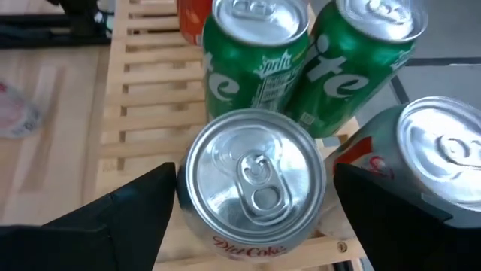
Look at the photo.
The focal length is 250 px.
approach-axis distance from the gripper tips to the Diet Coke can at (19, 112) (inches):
9
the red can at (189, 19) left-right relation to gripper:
left
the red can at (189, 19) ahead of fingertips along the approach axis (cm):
17
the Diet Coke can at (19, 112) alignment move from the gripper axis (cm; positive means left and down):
[+33, +4]
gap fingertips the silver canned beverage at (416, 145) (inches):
3
